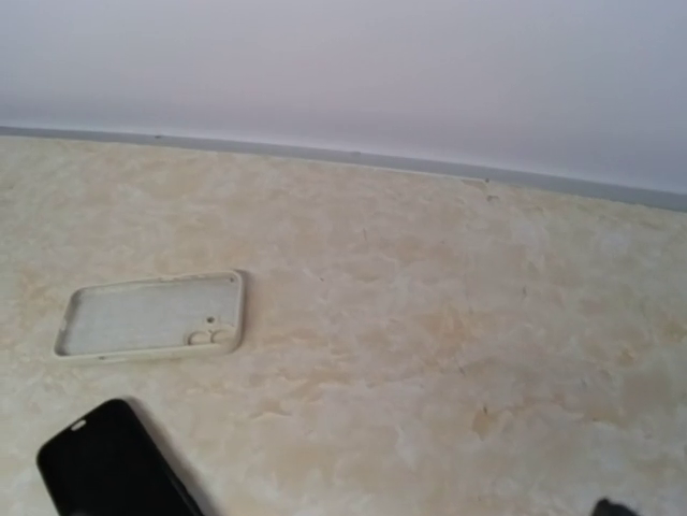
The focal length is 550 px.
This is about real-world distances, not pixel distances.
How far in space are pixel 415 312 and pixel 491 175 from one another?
18.5 cm

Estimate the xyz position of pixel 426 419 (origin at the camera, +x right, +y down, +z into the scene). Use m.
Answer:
(0.056, 0.103, 0.340)

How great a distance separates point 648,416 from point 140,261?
41.4 cm

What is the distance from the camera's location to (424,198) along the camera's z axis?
483 mm

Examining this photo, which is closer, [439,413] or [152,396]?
[439,413]

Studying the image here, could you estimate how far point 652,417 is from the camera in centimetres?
32.0

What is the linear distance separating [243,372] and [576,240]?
286 millimetres

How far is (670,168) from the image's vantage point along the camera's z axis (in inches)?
18.22

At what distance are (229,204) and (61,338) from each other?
190 millimetres

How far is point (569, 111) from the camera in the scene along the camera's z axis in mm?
459

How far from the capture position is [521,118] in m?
0.480

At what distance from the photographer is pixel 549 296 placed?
1.299 feet

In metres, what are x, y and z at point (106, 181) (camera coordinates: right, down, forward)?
(-0.245, -0.082, 0.552)

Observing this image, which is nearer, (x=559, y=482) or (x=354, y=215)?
(x=559, y=482)

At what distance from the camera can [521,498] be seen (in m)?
0.297

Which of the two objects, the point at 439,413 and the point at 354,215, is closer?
the point at 439,413

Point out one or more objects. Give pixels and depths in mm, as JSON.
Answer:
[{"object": "pale case", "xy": [150, 314], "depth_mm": 421}]

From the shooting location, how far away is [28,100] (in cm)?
65.5
